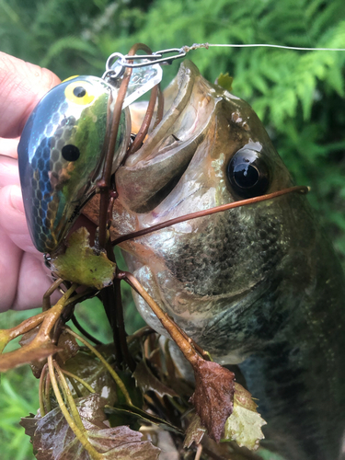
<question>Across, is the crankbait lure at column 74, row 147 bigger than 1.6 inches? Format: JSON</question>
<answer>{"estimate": false}</answer>
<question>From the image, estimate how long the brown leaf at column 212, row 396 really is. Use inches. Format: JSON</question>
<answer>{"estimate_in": 1.0}</answer>
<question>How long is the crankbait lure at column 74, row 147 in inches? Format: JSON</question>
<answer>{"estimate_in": 2.4}</answer>
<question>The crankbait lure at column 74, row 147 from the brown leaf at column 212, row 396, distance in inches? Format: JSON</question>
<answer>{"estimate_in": 3.4}</answer>
